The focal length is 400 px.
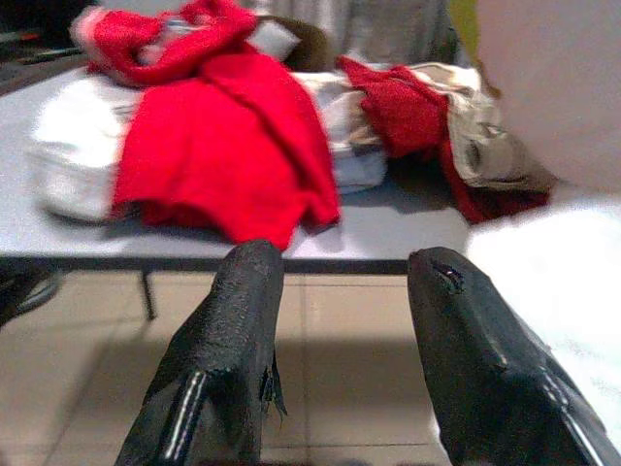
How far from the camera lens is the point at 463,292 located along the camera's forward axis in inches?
2.83

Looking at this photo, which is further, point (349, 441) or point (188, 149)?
point (349, 441)

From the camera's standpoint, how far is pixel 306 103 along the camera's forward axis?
1.147 ft

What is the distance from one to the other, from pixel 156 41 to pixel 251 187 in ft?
0.747

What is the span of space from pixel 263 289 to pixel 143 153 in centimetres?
22.6

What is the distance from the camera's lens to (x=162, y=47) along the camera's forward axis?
1.273 ft

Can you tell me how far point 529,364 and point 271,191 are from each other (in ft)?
0.773

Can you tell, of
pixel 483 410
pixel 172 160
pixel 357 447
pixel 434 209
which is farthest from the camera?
pixel 357 447

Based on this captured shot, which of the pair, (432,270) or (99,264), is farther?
(99,264)

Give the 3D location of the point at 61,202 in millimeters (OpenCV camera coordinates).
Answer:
(-179, -22, 277)

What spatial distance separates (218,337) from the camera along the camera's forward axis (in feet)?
0.203

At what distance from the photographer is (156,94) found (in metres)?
0.332

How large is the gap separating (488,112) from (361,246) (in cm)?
19.1

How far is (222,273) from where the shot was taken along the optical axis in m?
0.076

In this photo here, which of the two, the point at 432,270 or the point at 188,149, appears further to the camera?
the point at 188,149

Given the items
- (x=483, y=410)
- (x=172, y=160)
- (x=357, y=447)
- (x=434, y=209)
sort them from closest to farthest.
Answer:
1. (x=483, y=410)
2. (x=172, y=160)
3. (x=434, y=209)
4. (x=357, y=447)

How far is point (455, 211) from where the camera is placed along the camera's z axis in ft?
1.164

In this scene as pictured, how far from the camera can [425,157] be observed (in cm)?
36.5

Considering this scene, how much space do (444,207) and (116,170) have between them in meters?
0.272

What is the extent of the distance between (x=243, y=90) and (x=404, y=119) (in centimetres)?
14.5

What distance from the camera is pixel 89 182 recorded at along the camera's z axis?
0.893 ft

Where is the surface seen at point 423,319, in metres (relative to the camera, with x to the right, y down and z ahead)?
(0.023, 0.019, 0.084)

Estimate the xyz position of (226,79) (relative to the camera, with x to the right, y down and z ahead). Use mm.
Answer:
(-82, -145, 369)
